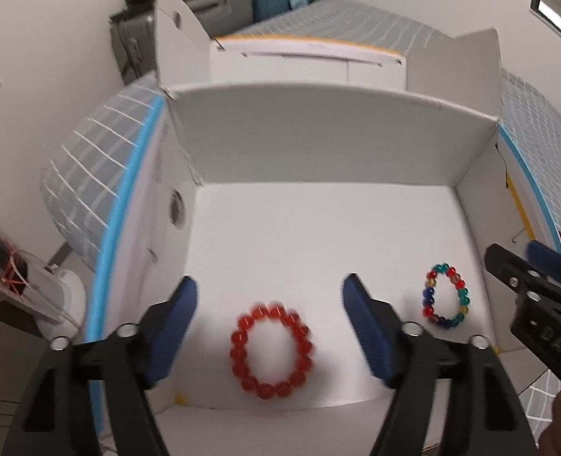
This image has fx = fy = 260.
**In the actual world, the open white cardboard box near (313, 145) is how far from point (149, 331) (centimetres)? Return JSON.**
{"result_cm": 20.1}

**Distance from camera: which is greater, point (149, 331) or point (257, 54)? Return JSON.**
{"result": "point (257, 54)"}

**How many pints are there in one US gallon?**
Eight pints

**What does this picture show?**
It shows a black gripper over an open white box with two beaded loops inside.

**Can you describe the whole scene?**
An open white box with blue edges holds two beaded loops, one all red and the other multicolored. Black gripper fingers reach in from the bottom of the view, and another dark mechanical part shows at the right. The box rests on a surface with a grey grid-patterned cover.

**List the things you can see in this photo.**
An open white box, a red beaded loop, a multicolored beaded loop, black gripper fingers, another dark mechanical part and a grid-patterned cover.

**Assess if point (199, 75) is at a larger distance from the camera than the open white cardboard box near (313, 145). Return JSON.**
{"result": true}

